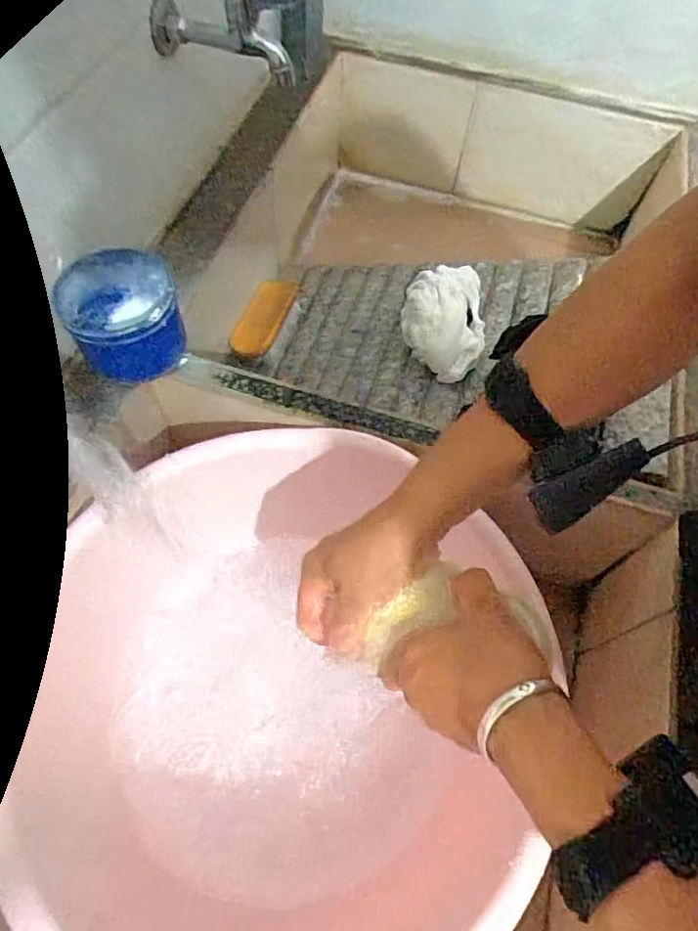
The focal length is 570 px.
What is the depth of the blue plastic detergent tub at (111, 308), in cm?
52.5
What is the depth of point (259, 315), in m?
0.727
